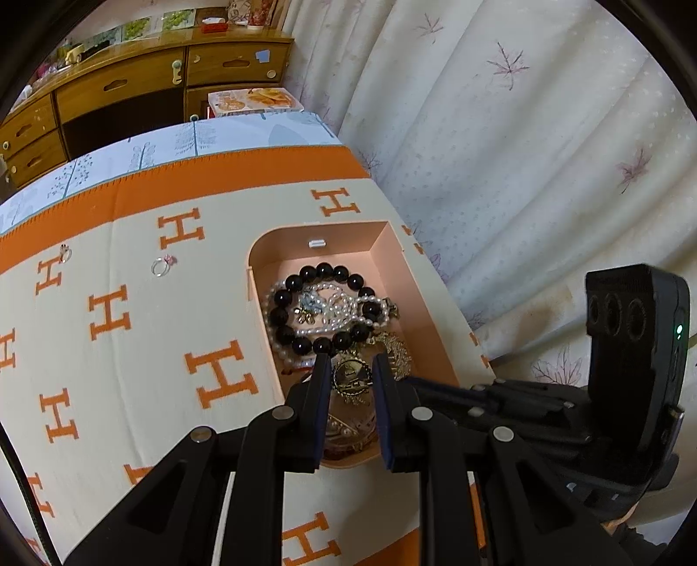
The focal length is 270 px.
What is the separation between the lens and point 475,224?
0.387 metres

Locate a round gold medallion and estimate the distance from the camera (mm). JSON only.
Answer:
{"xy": [352, 379], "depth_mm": 123}

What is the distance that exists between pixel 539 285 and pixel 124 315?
0.468 metres

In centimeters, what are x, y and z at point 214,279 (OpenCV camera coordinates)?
(-11.4, -1.4, 21.2)

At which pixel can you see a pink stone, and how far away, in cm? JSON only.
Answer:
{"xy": [160, 266], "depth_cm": 19.9}

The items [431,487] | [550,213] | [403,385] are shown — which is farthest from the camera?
[550,213]

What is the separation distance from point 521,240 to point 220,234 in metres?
0.324

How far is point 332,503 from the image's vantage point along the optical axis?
0.159m

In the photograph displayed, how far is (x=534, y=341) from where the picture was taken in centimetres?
25.8

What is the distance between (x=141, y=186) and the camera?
226 mm

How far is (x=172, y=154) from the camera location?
0.864 feet

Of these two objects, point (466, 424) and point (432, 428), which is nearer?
point (432, 428)

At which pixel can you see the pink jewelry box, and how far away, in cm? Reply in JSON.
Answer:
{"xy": [425, 315], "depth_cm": 21.2}

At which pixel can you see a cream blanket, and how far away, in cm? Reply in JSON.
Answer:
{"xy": [143, 356], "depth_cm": 16.2}

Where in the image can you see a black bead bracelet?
[283,305]

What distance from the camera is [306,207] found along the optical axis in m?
0.282

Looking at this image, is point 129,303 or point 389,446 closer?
point 389,446

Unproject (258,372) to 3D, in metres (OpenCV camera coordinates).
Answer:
(-0.067, 0.059, 0.191)

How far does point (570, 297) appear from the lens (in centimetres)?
19.5

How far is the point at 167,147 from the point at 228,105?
0.384 metres

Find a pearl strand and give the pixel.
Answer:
(344, 312)

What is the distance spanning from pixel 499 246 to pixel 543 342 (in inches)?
5.16

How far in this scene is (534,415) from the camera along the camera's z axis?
0.362ft
